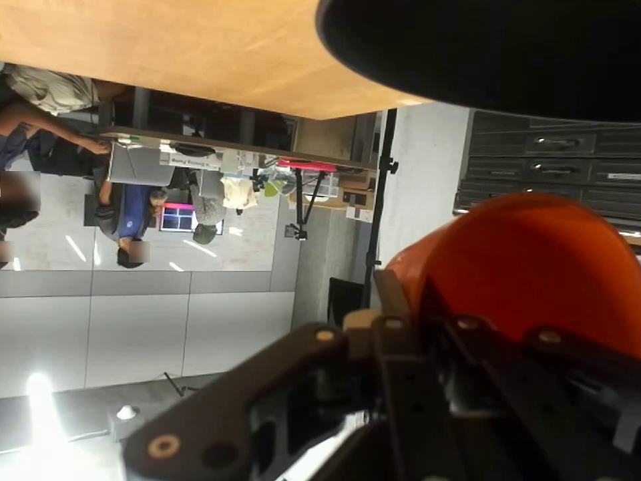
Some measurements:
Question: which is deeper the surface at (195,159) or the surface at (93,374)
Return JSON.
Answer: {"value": "surface at (93,374)"}

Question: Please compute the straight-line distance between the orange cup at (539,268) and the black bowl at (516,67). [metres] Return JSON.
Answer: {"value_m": 0.08}

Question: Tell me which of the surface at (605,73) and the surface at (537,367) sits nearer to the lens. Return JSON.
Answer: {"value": "surface at (537,367)"}

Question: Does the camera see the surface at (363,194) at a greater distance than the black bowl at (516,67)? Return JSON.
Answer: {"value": true}

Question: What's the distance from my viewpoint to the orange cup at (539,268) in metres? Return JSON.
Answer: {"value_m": 0.19}

